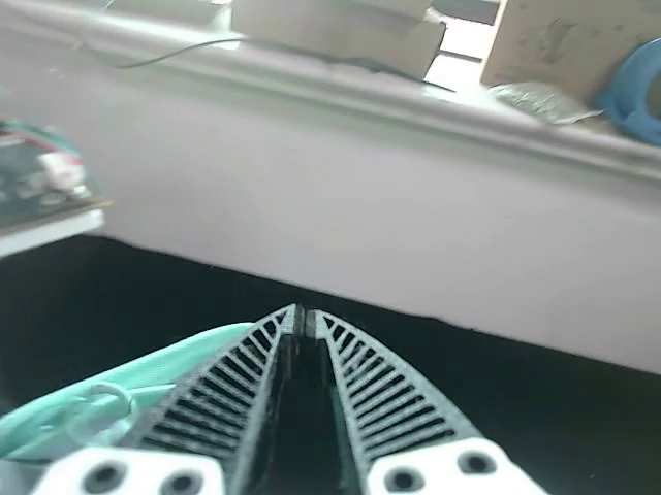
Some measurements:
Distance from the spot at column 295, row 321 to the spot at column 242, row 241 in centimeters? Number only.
44.0
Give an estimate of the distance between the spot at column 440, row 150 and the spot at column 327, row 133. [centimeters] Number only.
10.9
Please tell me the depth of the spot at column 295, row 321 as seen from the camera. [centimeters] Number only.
12.9
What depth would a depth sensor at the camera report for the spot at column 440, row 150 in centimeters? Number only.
43.7
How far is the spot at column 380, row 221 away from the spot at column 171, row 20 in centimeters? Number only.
27.6
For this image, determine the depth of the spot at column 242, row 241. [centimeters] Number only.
55.5
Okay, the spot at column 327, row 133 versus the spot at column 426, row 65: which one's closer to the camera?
spot at column 426, row 65
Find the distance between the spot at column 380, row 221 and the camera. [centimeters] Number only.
50.1
